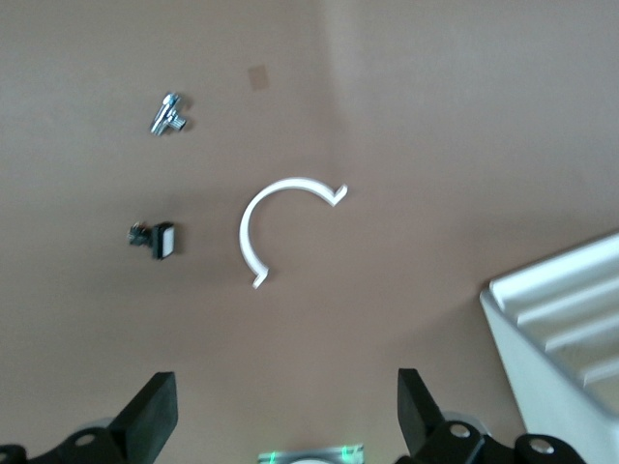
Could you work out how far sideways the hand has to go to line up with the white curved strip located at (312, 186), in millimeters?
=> right: 10 mm
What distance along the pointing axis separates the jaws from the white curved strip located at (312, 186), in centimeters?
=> 38.3 cm
